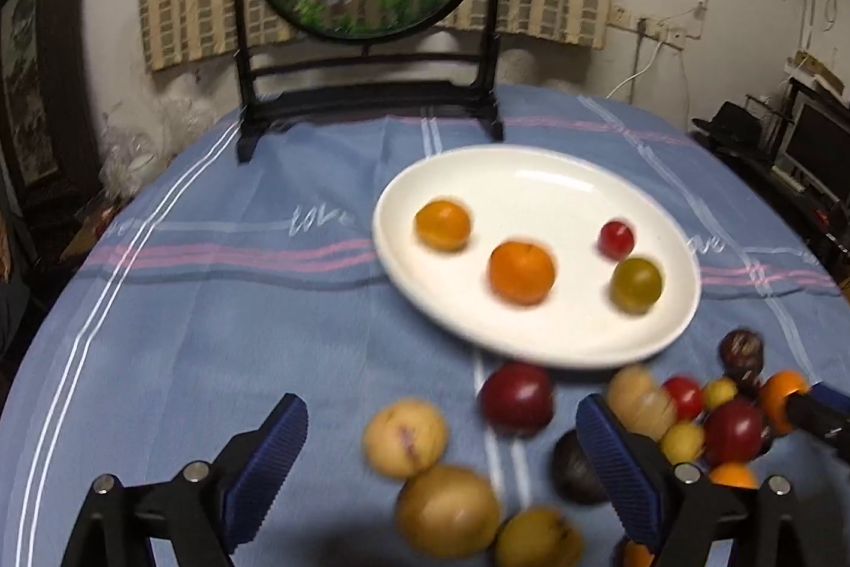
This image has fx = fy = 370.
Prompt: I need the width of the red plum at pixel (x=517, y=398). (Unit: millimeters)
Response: 36 millimeters

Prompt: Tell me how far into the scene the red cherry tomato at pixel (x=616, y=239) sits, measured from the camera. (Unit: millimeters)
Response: 260 millimeters

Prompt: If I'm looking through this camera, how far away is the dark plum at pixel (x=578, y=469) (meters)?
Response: 0.147 meters

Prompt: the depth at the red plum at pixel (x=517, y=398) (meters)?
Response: 0.163 meters

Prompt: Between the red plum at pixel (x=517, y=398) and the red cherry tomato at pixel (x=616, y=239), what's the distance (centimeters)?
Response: 16.6 centimeters

